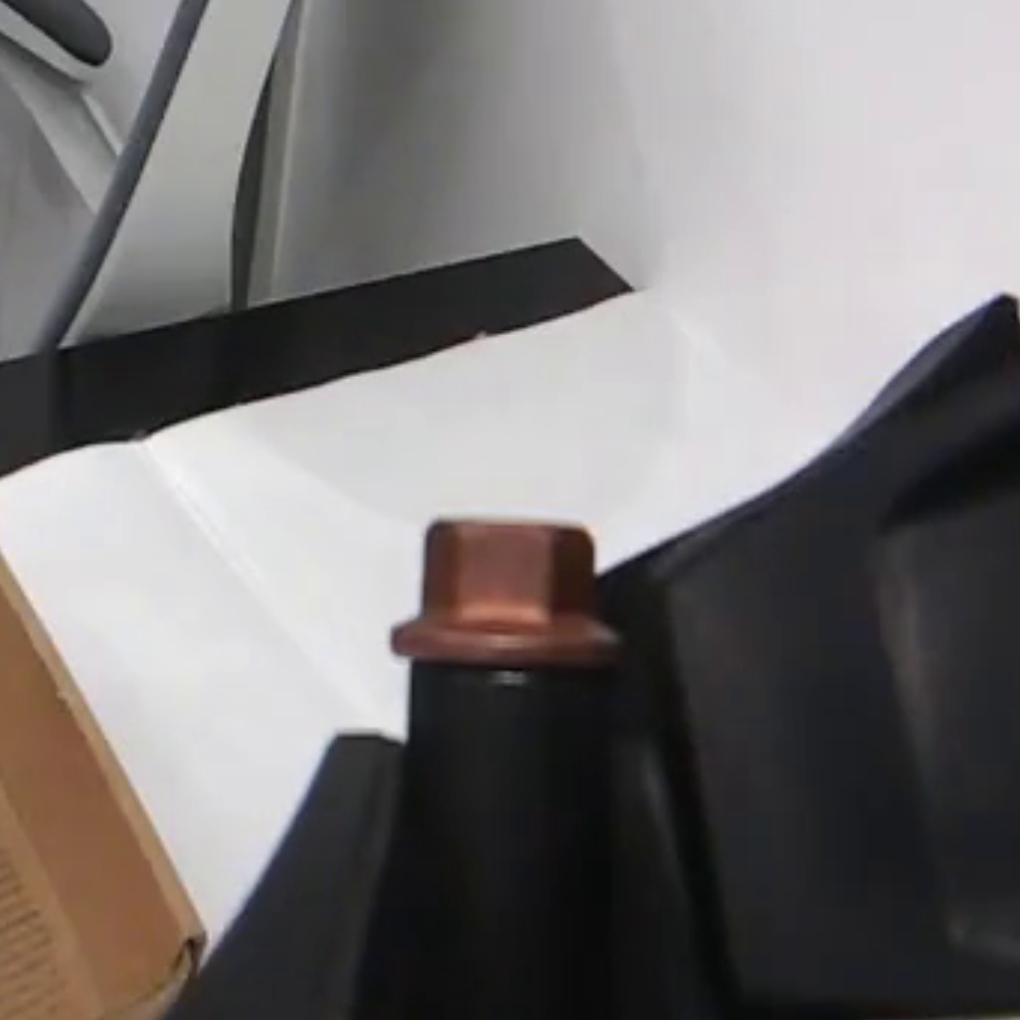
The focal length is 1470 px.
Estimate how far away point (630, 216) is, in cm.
69.0
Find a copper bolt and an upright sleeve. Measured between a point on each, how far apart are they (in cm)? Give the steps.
Copper bolt: at (496, 589), depth ≈ 10.5 cm
Upright sleeve: at (502, 884), depth ≈ 9.7 cm
Difference across the image ≈ 1.9 cm
Depth difference = 10.5 - 9.7 = 0.8 cm
Total distance = √(difference across the image² + depth difference²) = √(1.9² + 0.8²) = 2.1 cm
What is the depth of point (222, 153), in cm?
51.0
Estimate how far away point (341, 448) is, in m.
0.572
